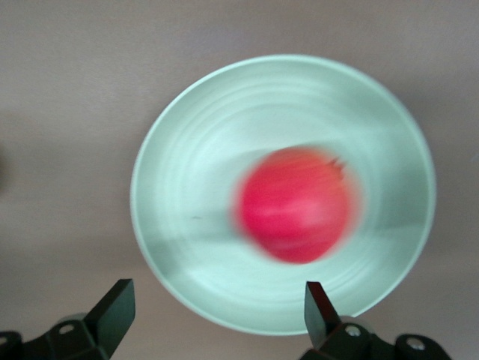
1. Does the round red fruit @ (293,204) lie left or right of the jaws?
right
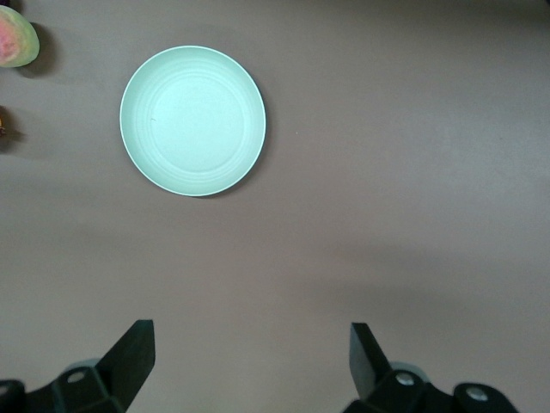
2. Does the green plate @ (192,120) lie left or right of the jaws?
left
